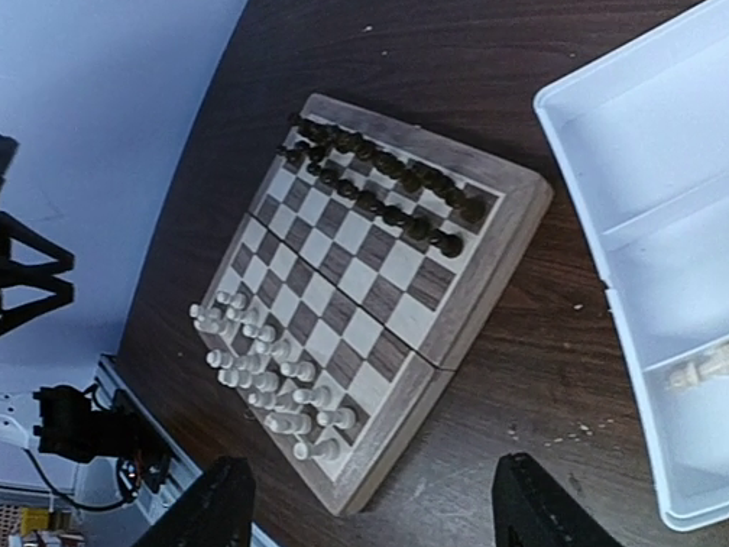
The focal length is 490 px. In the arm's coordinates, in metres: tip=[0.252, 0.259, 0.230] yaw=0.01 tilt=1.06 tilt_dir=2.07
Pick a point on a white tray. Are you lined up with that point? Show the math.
White tray: pixel (683, 136)
Where the gripper would land if lowered vertically: (616, 440)
Gap right in the image: about 0.085 m
Gap up in the image: about 0.172 m
Image right, in the arm's axes = (cos(yaw), sin(yaw)) = (cos(0.01), sin(0.01)) = (1.000, 0.010)
Image up, in the arm's axes = (-sin(yaw), cos(yaw)) = (-0.010, 1.000)
Move = gap right * image right + gap up * image up = 0.085 * (1.000, 0.010) + 0.172 * (-0.010, 1.000) = (0.083, 0.173) m
Target = tip + move = (0.252, 0.259) + (0.083, 0.173) = (0.335, 0.432) m
Length of the move = sqrt(0.083^2 + 0.173^2) = 0.192 m
Lined up (within 0.02 m)? 0.192 >= 0.02, so no
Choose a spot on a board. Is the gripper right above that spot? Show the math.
Board: pixel (368, 304)
Where the gripper would land if lowered vertically: (616, 440)
Gap right in the image: about -0.161 m
Gap up in the image: about 0.117 m
Image right, in the arm's axes = (cos(yaw), sin(yaw)) = (cos(0.01), sin(0.01)) = (1.000, 0.010)
Image up, in the arm's axes = (-sin(yaw), cos(yaw)) = (-0.010, 1.000)
Move = gap right * image right + gap up * image up = -0.161 * (1.000, 0.010) + 0.117 * (-0.010, 1.000) = (-0.162, 0.115) m
Target = tip + move = (0.252, 0.259) + (-0.162, 0.115) = (0.090, 0.374) m
Length of the move = sqrt((-0.162)^2 + 0.115^2) = 0.199 m
Lined up (within 0.02 m)? 0.199 >= 0.02, so no
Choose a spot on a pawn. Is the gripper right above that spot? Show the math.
Pawn: pixel (326, 449)
Where the gripper would land if lowered vertically: (616, 440)
Gap right in the image: about -0.197 m
Gap up in the image: about 0.009 m
Image right, in the arm's axes = (cos(yaw), sin(yaw)) = (cos(0.01), sin(0.01)) = (1.000, 0.010)
Image up, in the arm's axes = (-sin(yaw), cos(yaw)) = (-0.010, 1.000)
Move = gap right * image right + gap up * image up = -0.197 * (1.000, 0.010) + 0.009 * (-0.010, 1.000) = (-0.197, 0.007) m
Target = tip + move = (0.252, 0.259) + (-0.197, 0.007) = (0.055, 0.266) m
Length of the move = sqrt((-0.197)^2 + 0.007^2) = 0.197 m
Lined up (within 0.02 m)? 0.197 >= 0.02, so no
